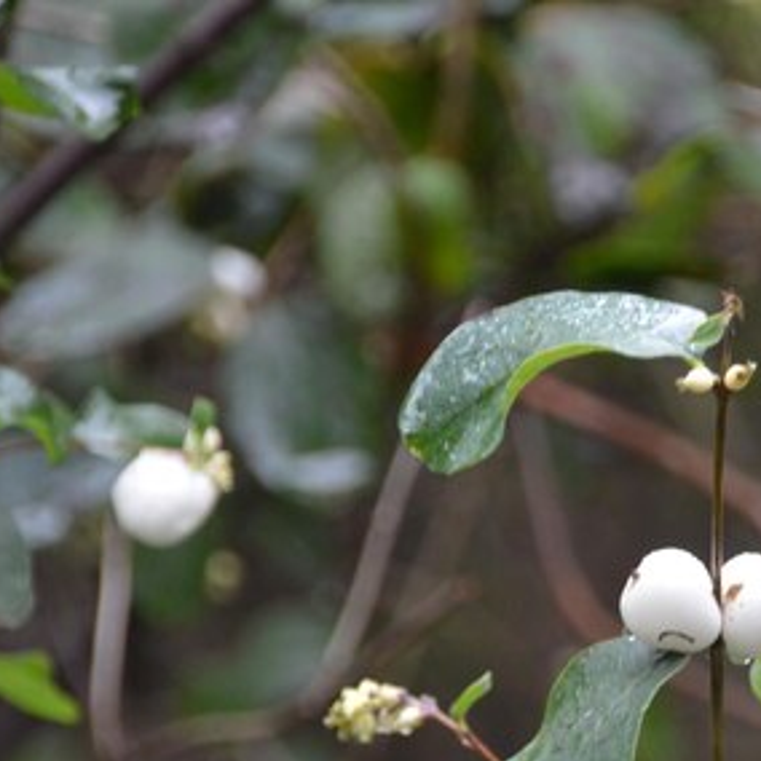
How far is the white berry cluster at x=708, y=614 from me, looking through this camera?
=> roughly 0.254 m
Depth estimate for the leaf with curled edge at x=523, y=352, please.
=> roughly 0.251 m
